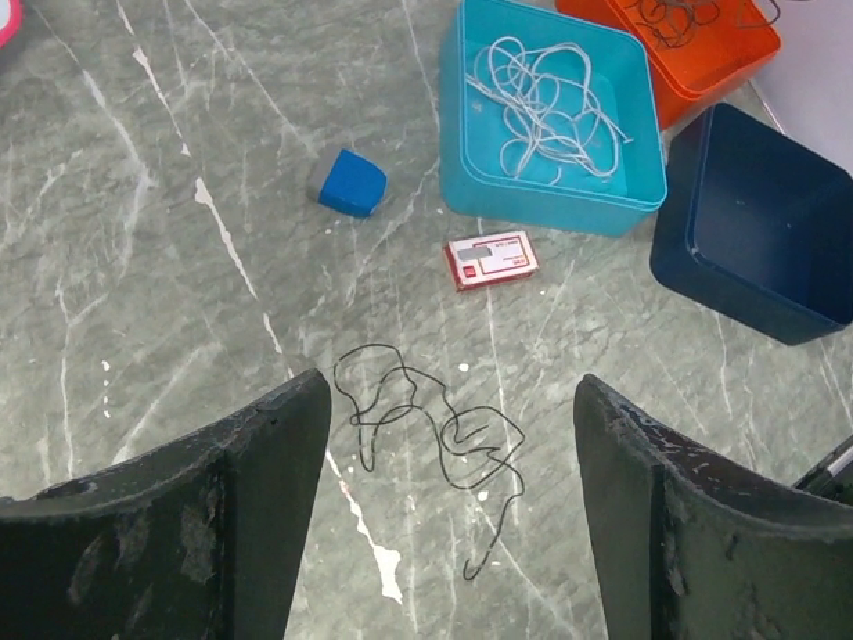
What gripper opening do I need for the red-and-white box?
The red-and-white box: about 4.0 centimetres.
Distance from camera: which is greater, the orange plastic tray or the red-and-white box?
The farther one is the orange plastic tray.
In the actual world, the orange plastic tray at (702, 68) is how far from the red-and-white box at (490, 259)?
38.0 centimetres
